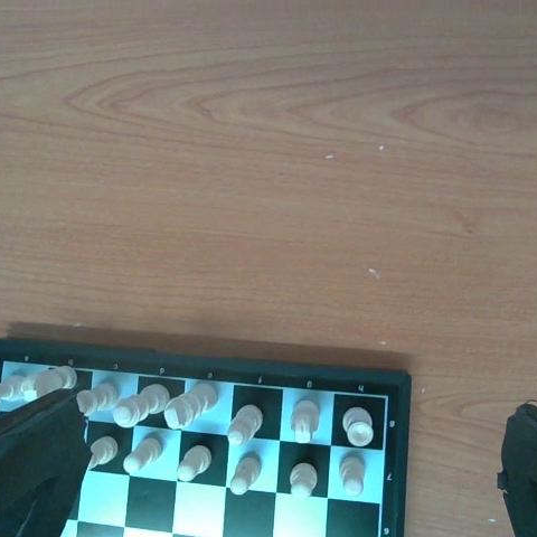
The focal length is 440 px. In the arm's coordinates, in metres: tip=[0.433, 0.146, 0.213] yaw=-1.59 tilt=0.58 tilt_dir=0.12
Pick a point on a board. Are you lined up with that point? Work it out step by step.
Board: pixel (147, 503)
Where the gripper would land: (325, 356)
Offset right in the image ≈ -0.111 m
Offset up in the image ≈ -0.094 m
Image right, in the arm's axes = (cos(yaw), sin(yaw)) = (cos(-1.59), sin(-1.59)) = (-0.019, -1.000)
Image up, in the arm's axes = (-sin(yaw), cos(yaw)) = (1.000, -0.019)
Move = offset right × image right + offset up × image up = -0.111 × (-0.019, -1.000) + (-0.094) × (1.000, -0.019) = (-0.092, 0.113) m
Target = tip + move = (0.433, 0.146) + (-0.092, 0.113) = (0.341, 0.259) m
Distance to move = √((-0.092)² + 0.113²) = 0.146 m
Lined up (within 0.02 m)? 0.146 ≥ 0.02, so no
